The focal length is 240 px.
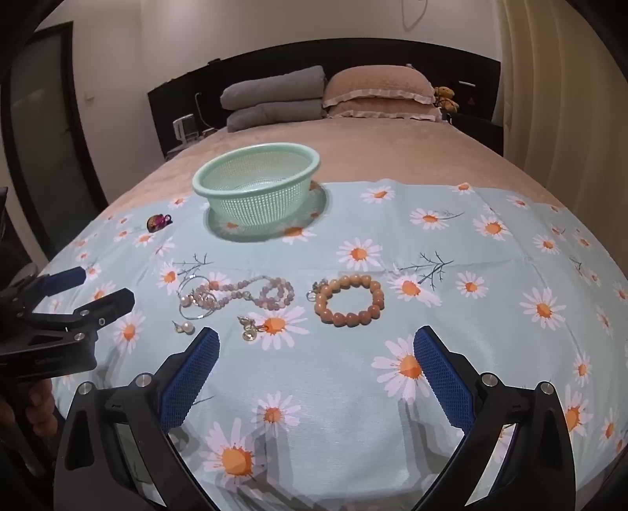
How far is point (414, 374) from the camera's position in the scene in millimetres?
165

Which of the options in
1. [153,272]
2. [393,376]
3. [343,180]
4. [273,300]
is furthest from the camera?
[343,180]

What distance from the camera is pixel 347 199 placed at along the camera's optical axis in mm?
387

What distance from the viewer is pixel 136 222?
444 mm

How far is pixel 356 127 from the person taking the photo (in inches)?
35.16

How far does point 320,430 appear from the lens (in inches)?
5.63

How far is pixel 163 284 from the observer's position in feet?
0.91

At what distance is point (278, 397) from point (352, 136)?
819 millimetres

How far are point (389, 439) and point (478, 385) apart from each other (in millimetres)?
108

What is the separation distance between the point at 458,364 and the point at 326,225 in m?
0.28

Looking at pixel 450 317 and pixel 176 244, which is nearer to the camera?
pixel 450 317

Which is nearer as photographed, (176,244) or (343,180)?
(176,244)

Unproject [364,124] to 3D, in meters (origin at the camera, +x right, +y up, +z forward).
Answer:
(0.235, 0.633, 0.968)

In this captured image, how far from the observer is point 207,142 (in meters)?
1.08

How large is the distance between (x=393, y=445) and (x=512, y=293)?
0.683 feet

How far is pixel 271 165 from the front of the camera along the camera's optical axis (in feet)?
1.45

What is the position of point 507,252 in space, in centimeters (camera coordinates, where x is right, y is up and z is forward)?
(25.7, 1.1, 24.2)

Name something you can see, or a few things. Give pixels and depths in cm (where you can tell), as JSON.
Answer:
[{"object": "pearl earring", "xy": [185, 327], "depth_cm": 22.3}, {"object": "mint mesh basket", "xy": [255, 173]}, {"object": "small metal charm", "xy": [249, 328], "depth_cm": 22.3}, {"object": "dark iridescent brooch", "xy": [158, 222], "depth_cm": 40.1}, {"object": "daisy cloth", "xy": [353, 393], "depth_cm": 16.3}, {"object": "orange bead bracelet", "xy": [349, 301]}]
